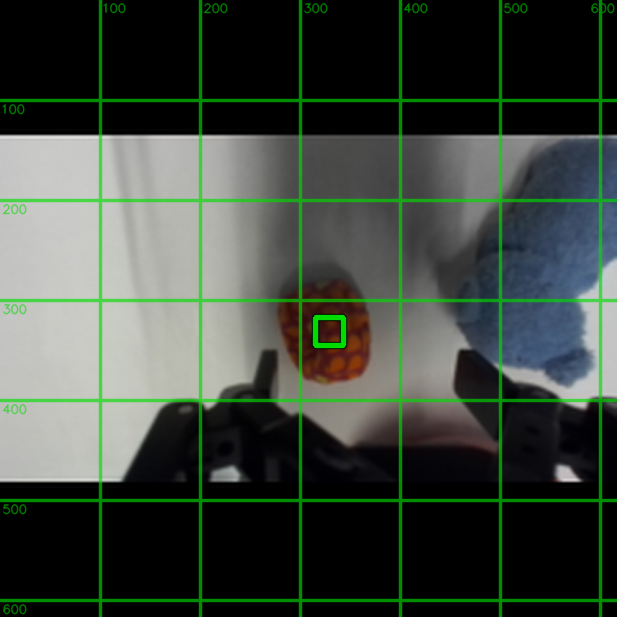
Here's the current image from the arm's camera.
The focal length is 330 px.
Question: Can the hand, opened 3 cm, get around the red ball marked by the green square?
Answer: nope

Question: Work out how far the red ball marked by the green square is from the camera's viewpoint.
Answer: 21 cm

